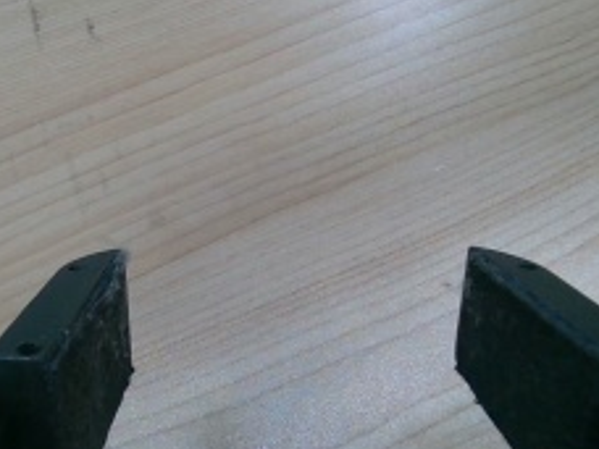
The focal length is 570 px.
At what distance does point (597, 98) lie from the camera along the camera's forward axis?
190mm

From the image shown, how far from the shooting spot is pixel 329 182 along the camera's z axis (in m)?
0.177

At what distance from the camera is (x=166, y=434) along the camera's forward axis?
13.6cm

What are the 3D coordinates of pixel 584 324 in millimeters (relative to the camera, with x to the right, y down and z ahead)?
(36, 13, 76)

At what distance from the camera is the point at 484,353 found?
3.79 inches

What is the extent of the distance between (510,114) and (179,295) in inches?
4.62

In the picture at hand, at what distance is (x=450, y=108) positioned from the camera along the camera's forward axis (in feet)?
0.628

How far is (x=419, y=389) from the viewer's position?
5.56 inches

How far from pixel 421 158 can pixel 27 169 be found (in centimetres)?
12.9

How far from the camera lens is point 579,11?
21.3 centimetres

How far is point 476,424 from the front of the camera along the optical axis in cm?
13.6

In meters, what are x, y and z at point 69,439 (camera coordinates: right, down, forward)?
(-0.029, 0.028, 0.069)

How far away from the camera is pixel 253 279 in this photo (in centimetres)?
16.0

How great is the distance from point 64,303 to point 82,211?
10.5cm

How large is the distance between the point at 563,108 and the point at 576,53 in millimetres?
26

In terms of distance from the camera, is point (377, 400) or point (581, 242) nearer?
point (377, 400)

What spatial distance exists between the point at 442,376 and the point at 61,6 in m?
0.207

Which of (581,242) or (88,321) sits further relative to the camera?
(581,242)

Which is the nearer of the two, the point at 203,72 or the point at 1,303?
the point at 1,303

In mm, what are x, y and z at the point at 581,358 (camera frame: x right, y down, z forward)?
(34, 17, 73)

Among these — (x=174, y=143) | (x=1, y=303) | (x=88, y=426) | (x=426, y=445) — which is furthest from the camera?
(x=174, y=143)

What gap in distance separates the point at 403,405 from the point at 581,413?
0.070 meters

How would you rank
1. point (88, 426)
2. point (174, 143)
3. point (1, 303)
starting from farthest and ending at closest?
point (174, 143), point (1, 303), point (88, 426)
